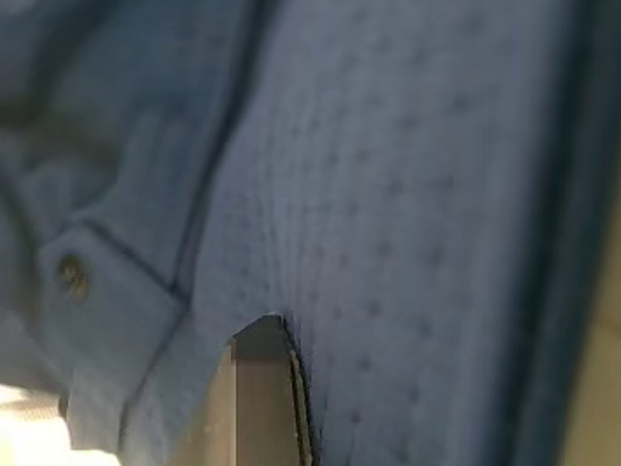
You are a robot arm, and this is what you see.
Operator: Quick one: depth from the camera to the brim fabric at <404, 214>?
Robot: 7.5 cm
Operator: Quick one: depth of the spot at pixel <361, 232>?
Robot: 7.7 cm
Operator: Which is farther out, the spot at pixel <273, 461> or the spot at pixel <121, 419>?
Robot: the spot at pixel <121, 419>
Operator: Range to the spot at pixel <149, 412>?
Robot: 13.8 cm
